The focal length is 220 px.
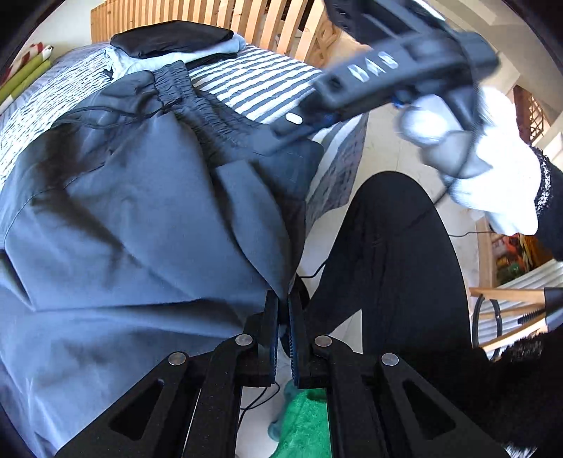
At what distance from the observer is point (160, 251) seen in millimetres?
141

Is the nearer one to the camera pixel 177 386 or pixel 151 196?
pixel 177 386

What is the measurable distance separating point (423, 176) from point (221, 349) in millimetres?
1672

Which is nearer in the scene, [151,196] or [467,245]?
[151,196]

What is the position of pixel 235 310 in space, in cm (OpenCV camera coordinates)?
(-3.2, 5.0, 14.0)

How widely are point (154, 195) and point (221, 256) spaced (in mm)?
87

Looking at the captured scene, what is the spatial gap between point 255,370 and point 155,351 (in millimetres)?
111

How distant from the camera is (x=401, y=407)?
3.9cm

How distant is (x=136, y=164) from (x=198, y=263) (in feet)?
0.433

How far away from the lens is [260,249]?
0.142 metres

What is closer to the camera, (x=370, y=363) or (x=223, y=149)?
(x=370, y=363)

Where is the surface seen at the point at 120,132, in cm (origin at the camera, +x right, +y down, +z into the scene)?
(-19.8, -12.9, 19.0)

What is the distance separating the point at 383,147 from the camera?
129.5cm

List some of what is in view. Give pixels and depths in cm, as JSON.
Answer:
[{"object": "striped bed", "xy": [253, 85], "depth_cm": 32.7}, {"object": "grey-blue pants", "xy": [141, 211], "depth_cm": 15.6}]

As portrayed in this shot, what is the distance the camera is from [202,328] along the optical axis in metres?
0.131

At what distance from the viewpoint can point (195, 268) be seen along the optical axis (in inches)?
5.51

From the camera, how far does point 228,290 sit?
0.140 metres

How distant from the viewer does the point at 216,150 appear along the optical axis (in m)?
0.225
